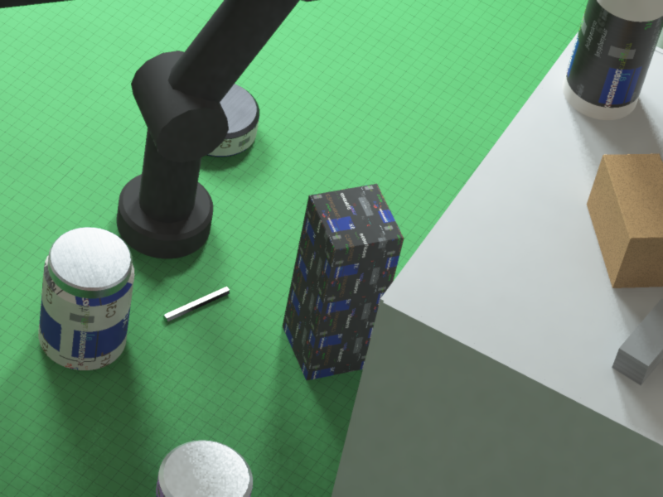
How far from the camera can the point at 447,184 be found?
2433 millimetres

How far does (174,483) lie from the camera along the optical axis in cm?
208.9

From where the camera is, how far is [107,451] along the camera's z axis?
7.037 ft

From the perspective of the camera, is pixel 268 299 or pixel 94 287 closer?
pixel 94 287

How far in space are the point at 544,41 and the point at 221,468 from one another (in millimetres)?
733

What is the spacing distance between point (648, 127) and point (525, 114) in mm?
108

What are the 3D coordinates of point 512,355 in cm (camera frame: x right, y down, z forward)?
(14.0, 8.3, 181.0)

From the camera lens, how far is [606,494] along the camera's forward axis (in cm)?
184.0

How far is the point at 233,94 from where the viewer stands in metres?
2.43

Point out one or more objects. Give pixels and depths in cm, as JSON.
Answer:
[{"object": "box", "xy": [340, 278], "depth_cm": 212.8}]

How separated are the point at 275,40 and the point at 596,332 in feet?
2.64

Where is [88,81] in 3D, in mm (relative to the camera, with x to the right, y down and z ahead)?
(-255, -175, 2457)

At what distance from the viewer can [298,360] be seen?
2243mm

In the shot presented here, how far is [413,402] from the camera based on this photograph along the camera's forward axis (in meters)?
1.89

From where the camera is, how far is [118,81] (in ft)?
8.08

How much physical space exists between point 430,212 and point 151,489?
46.2cm

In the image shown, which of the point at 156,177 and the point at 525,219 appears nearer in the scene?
the point at 525,219

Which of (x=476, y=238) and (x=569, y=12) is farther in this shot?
(x=569, y=12)
